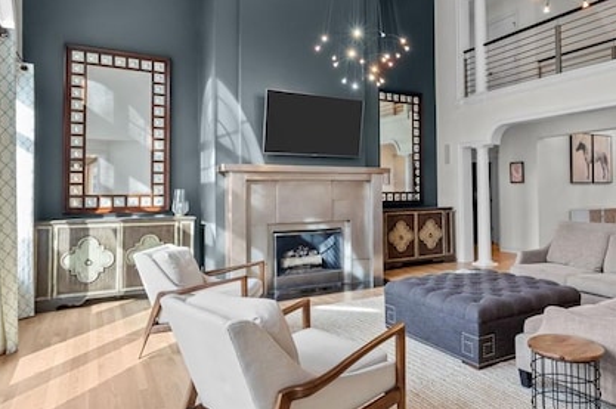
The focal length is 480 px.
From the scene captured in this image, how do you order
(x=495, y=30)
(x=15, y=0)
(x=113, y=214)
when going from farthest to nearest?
(x=495, y=30) > (x=113, y=214) > (x=15, y=0)

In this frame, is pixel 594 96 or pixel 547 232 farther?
pixel 547 232

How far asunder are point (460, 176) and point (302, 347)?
605cm

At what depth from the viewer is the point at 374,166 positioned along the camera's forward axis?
682 cm

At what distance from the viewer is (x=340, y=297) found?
582 cm

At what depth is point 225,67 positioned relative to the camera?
19.5ft

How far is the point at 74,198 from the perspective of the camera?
6.01m

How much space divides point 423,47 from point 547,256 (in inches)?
187

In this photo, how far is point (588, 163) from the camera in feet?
28.5

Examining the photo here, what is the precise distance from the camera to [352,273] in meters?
6.51

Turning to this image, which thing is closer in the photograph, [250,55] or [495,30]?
[250,55]

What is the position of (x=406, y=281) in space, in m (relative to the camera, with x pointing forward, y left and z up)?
(4.24, -0.90, -0.69)

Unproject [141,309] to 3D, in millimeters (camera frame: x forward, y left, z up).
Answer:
(5497, 1756, -1119)

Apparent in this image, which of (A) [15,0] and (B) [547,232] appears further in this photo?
(B) [547,232]

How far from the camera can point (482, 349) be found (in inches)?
129

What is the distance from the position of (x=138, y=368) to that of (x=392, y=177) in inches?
208

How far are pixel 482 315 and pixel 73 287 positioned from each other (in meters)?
4.45

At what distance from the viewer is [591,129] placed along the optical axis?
691 centimetres

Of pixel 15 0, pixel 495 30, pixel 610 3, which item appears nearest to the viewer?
pixel 15 0

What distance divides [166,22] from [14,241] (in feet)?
11.5

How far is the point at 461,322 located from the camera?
3380mm

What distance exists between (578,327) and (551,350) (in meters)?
0.33

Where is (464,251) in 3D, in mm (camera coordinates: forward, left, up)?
(8002, -2716, -819)
